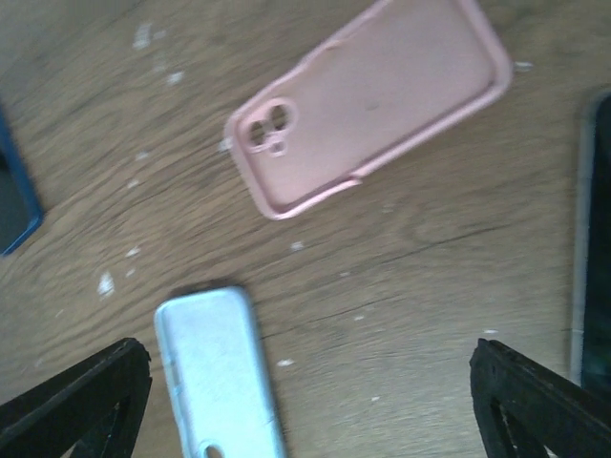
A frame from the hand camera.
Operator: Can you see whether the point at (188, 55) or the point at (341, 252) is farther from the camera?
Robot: the point at (188, 55)
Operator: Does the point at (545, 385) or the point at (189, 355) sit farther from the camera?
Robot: the point at (189, 355)
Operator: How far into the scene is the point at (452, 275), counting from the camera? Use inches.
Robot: 8 inches
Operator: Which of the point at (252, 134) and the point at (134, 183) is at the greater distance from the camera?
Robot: the point at (134, 183)
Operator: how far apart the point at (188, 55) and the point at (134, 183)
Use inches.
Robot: 4 inches
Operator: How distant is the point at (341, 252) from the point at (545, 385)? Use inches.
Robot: 6 inches
